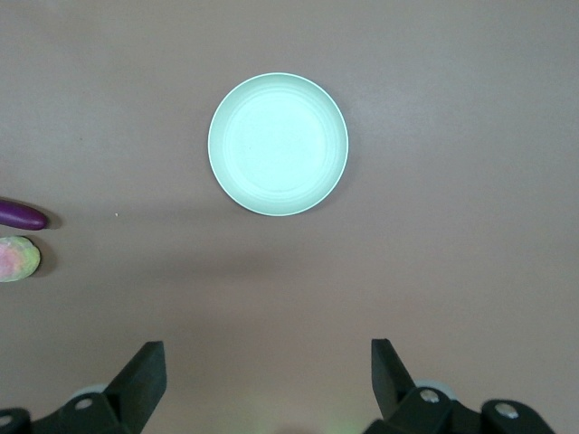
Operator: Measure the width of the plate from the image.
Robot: 0.222 meters
